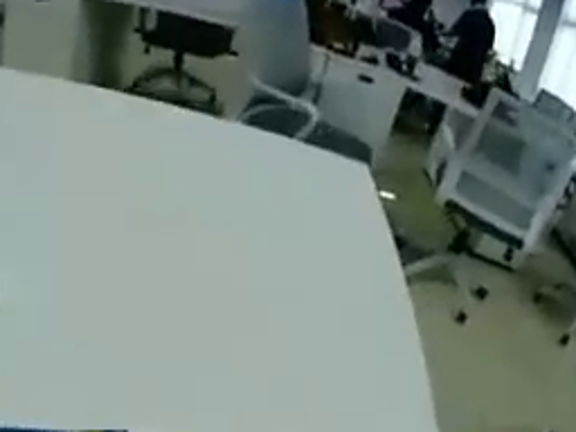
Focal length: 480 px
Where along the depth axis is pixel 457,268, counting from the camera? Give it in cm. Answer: 246.3 cm
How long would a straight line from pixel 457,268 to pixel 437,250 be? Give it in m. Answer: 0.150 m
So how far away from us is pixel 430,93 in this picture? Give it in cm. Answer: 224.0 cm
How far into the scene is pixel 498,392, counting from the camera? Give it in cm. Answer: 178.1 cm
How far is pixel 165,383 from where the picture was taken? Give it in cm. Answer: 37.8 cm
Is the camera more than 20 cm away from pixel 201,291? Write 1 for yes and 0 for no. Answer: 1
